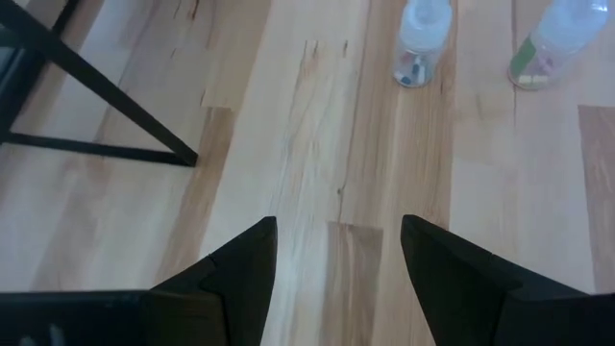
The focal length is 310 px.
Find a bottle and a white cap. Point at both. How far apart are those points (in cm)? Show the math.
Bottle: at (573, 22), depth: about 19.1 cm
White cap: at (428, 13), depth: about 20.6 cm
Difference across the image: about 8.5 cm
Depth difference = 20.6 - 19.1 = 1.5 cm
Straight-line distance = sqrt(difference across the image^2 + depth difference^2) = sqrt(8.5^2 + 1.5^2) = 8.6 cm
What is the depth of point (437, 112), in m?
0.248
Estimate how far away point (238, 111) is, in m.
0.274
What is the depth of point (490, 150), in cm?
23.2
